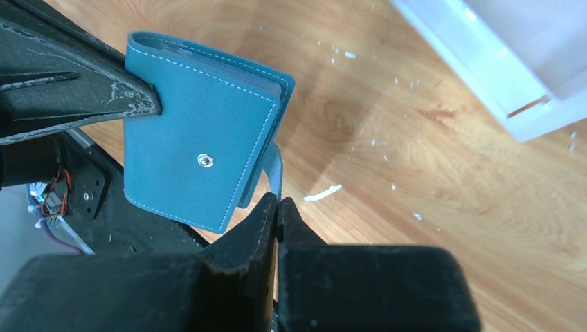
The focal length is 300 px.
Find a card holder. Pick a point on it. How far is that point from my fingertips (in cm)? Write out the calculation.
Where the fingertips would meet: at (278, 200), depth ≈ 14.9 cm
Card holder: at (201, 149), depth ≈ 16.1 cm
Ahead = object depth - fingertip depth = 16.1 - 14.9 = 1.2 cm
Right of the fingertips ≈ -4.3 cm
Down from the fingertips ≈ -2.6 cm
Total distance = √(ahead² + right² + down²) = √(1.2² + (-4.3)² + (-2.6)²) = 5.2 cm
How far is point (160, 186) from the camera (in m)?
0.176
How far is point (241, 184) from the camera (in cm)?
17.3
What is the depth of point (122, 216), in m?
0.340
